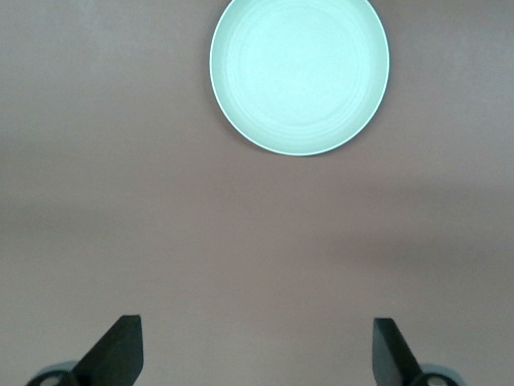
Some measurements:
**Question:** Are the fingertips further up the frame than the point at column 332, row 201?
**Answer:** No.

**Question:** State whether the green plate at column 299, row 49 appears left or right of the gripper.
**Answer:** Right.

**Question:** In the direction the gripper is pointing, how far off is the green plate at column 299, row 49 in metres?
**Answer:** Approx. 0.37 meters.

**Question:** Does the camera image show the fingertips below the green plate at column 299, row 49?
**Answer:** Yes.

